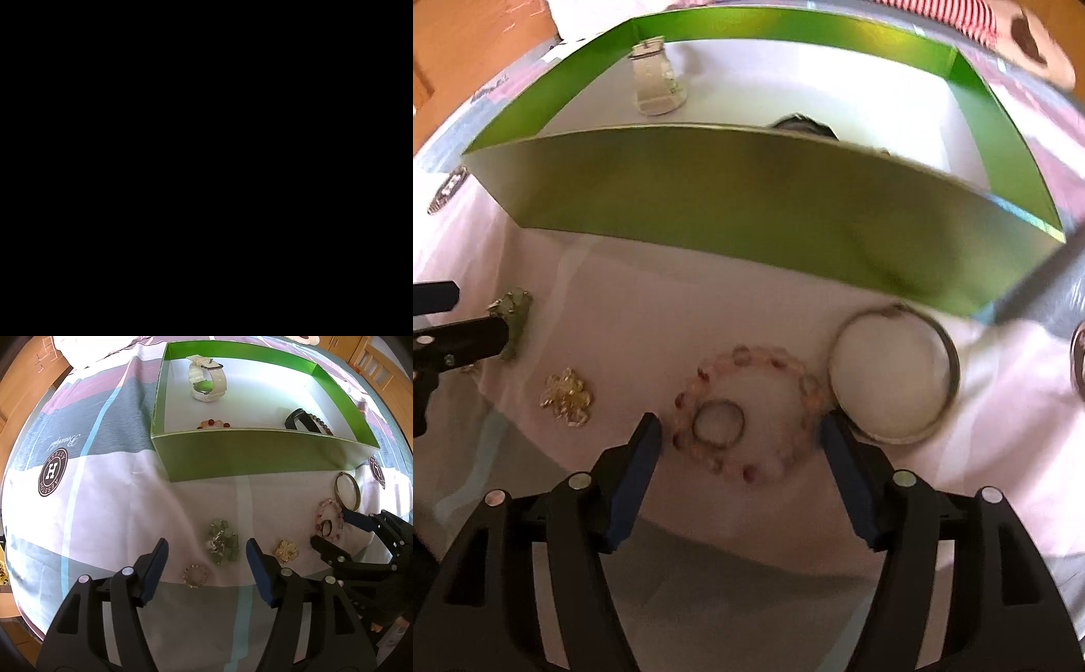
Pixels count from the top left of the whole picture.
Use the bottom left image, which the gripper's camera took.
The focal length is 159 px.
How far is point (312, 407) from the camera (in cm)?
20.3
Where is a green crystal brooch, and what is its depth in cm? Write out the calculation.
Pixel: (222, 541)
Endpoints: (220, 518), (224, 563)
Apparent size = sqrt((224 - 220)^2 + (563 - 518)^2) = 45 px
Actual size: about 4.1 cm
Distance from the camera = focal length * actual size / apparent size = 159 * 4.1 / 45 = 14.5 cm
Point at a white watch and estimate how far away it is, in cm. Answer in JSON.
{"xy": [206, 380], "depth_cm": 18.2}
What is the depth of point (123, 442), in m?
0.165
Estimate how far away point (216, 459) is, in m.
0.121
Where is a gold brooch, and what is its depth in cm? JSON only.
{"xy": [285, 550], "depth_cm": 13.0}
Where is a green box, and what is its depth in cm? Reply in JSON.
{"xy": [258, 457], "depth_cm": 12.4}
